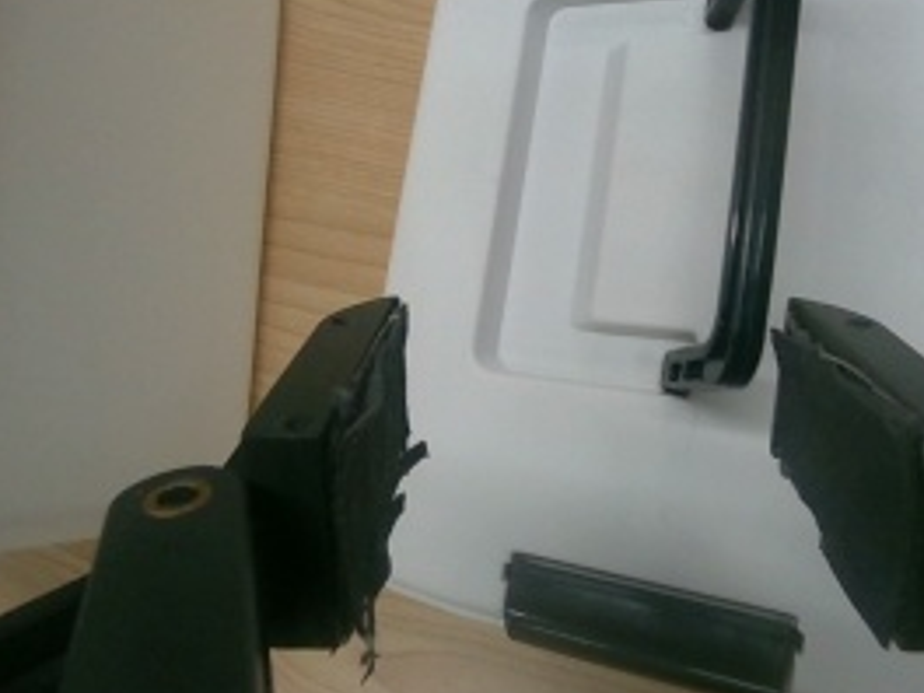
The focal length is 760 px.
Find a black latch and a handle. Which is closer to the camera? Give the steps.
Black latch: pixel (652, 603), depth ≈ 17.7 cm
Handle: pixel (754, 155), depth ≈ 14.9 cm
Depths: 14.9 < 17.7
Closer: handle
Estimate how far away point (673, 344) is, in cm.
19.1
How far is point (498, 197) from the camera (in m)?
0.213
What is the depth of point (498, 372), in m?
0.203
